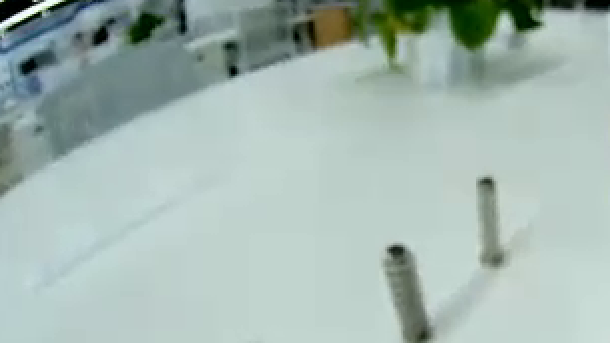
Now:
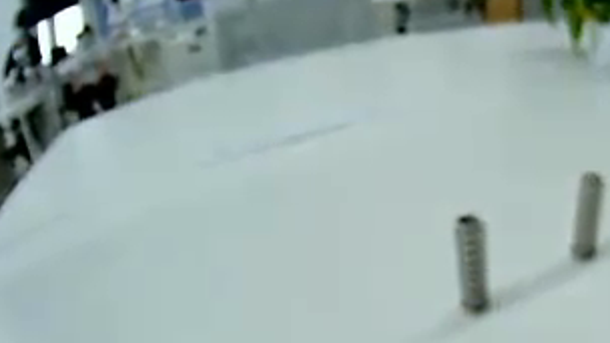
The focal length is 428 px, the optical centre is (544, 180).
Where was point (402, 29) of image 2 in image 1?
[233, 70]
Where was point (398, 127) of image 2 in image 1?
[209, 201]
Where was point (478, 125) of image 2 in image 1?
[290, 181]
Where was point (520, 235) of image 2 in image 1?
[341, 323]
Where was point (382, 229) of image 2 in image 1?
out of view
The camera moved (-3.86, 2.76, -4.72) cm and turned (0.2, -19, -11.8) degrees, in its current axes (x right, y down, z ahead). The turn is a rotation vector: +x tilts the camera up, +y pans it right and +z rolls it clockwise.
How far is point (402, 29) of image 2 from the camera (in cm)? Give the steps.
In image 1: (233, 70)
Lens distortion: too large to triangulate
Depth by eye ≈ 272.2 cm
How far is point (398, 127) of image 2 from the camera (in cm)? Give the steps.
In image 1: (209, 201)
Lens distortion: too large to triangulate
Depth by eye ≈ 46.6 cm
